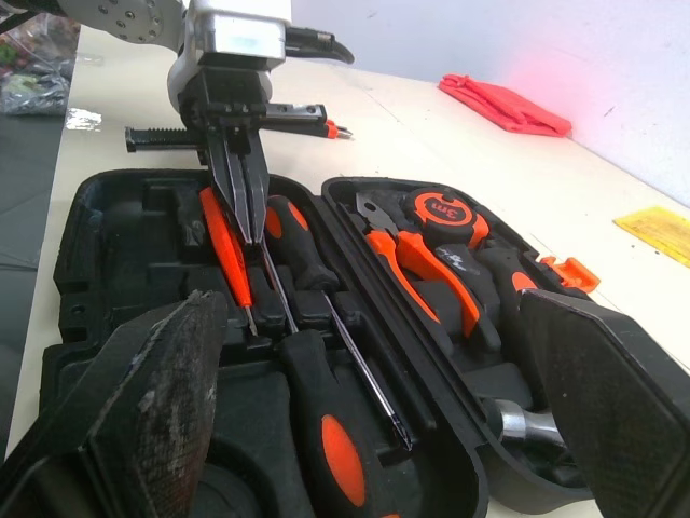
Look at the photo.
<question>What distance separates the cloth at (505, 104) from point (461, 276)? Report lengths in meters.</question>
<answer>0.553 meters.</answer>
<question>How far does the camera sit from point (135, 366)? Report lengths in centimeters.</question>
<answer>6.2 centimeters.</answer>
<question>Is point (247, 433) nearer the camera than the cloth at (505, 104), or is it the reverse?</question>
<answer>Point (247, 433).</answer>
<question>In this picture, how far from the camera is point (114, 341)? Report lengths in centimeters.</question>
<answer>6.7 centimeters.</answer>
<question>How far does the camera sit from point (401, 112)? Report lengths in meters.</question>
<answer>0.634 meters.</answer>
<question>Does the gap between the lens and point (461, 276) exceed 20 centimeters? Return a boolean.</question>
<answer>True</answer>
